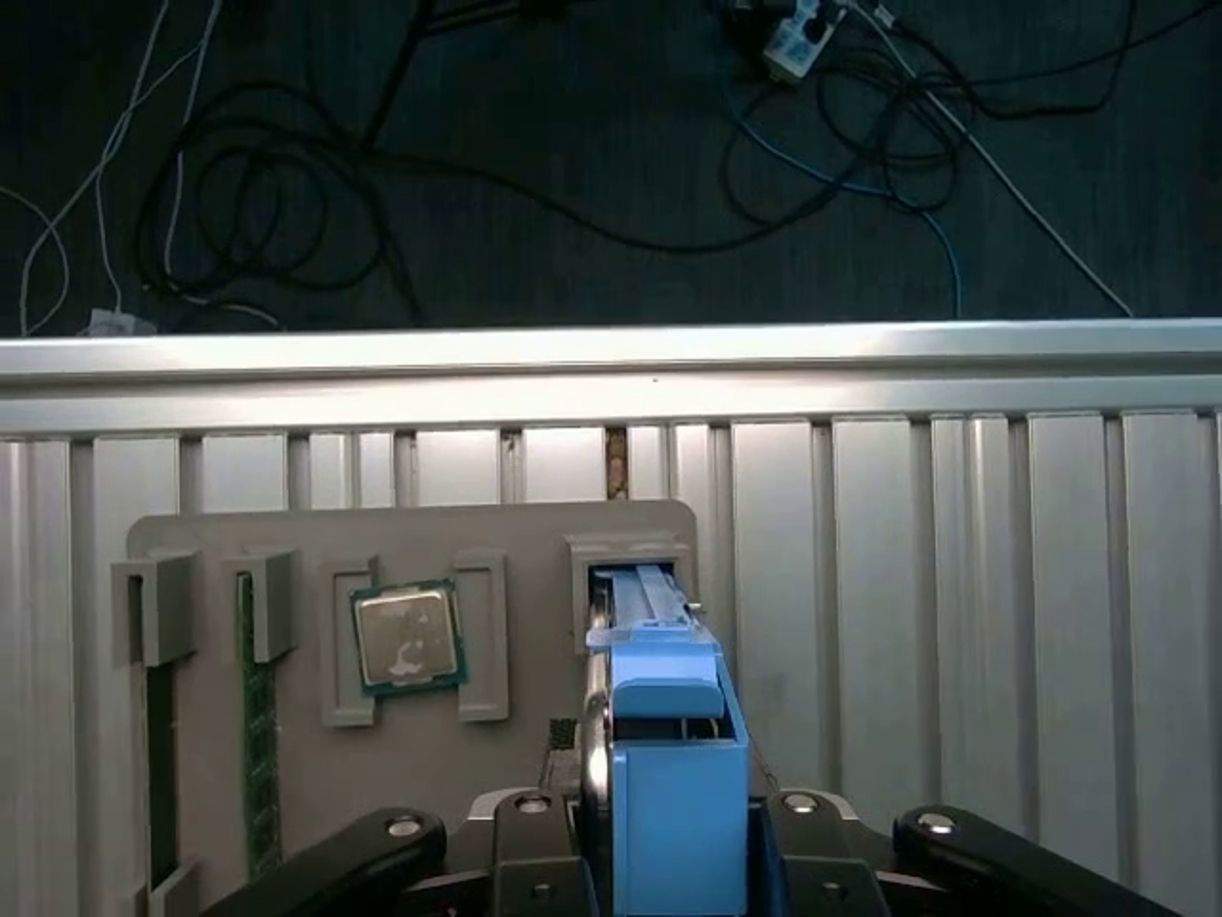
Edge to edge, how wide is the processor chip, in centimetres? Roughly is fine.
about 3 centimeters
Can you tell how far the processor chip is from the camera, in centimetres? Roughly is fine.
about 26 centimeters
